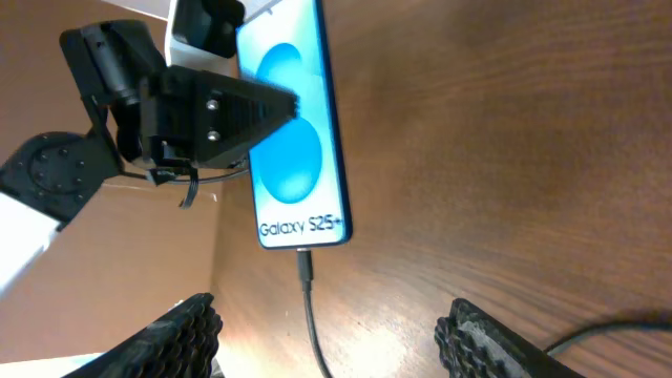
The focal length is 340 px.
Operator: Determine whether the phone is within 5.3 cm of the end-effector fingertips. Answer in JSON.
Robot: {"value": false}
